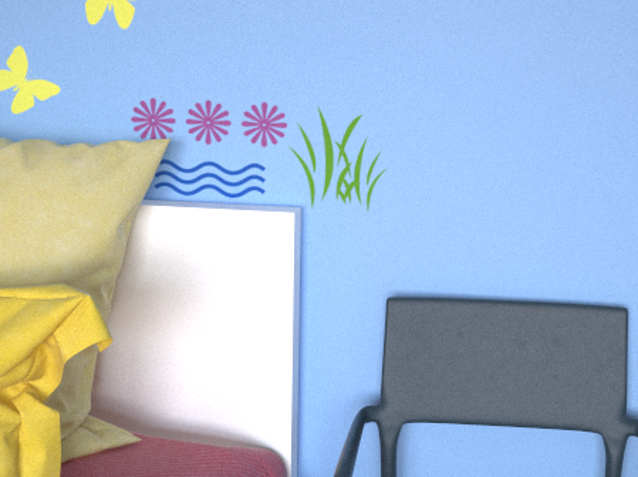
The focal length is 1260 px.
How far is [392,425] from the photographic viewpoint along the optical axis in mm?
2054

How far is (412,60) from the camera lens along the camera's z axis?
2046mm

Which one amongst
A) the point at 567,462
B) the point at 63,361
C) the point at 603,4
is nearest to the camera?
the point at 63,361

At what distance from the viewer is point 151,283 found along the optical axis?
2113mm

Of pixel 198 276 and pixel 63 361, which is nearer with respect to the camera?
pixel 63 361

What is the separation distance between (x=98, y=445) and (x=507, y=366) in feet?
2.17

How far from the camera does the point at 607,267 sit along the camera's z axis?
80.7 inches

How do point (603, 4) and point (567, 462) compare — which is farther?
point (567, 462)

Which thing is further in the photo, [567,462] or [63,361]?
[567,462]

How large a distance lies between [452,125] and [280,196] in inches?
12.4

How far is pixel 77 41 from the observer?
2.15m

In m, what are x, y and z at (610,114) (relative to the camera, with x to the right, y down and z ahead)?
(0.47, -0.20, 2.00)

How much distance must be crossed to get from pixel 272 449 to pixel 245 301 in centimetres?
26

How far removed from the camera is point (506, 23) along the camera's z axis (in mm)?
2007

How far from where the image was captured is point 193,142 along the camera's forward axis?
214 cm

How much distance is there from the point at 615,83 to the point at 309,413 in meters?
0.77

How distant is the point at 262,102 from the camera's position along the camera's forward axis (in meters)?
2.11

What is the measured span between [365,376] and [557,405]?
33 cm

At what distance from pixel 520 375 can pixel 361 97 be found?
0.53m

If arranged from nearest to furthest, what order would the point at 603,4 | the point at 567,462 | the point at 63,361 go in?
the point at 63,361
the point at 603,4
the point at 567,462

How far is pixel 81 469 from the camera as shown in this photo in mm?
1849

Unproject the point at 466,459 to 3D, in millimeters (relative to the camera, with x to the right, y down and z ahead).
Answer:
(254, 378, 2157)

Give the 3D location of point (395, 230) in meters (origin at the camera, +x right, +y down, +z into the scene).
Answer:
(0.13, -0.01, 2.11)
